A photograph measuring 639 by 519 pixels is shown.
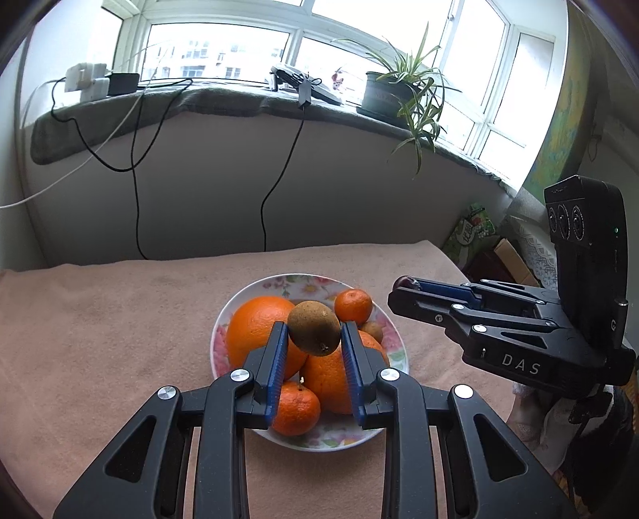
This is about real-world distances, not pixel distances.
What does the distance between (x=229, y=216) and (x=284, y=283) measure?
22.6cm

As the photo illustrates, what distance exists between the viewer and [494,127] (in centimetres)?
136.8

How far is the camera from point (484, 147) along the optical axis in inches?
60.55

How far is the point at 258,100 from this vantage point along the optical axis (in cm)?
30.8

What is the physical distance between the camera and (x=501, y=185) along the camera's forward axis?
0.735 m

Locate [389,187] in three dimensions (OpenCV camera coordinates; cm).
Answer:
(17.2, -18.1, 53.1)

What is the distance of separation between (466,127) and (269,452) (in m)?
2.199

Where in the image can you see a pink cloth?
(100, 319)

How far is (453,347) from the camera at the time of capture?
27.6cm

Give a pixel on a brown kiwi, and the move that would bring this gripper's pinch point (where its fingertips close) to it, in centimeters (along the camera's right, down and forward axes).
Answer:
(314,327), offset (0.0, -0.5, -1.7)

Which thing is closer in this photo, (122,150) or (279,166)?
(122,150)

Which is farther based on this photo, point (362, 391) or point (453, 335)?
point (453, 335)

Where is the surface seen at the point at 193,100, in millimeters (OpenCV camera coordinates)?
(-172, -234, 260)

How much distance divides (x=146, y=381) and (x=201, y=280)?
0.133 meters

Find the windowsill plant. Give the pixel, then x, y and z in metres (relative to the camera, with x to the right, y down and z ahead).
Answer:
(403,86), at (0.176, -0.353, 0.365)

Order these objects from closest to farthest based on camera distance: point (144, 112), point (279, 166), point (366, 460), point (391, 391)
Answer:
1. point (391, 391)
2. point (366, 460)
3. point (144, 112)
4. point (279, 166)

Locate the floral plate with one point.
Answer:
(239, 303)

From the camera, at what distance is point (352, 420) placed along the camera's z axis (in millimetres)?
167

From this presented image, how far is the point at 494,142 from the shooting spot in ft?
4.747

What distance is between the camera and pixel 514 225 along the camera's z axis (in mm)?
891

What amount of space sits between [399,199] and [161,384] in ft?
1.963
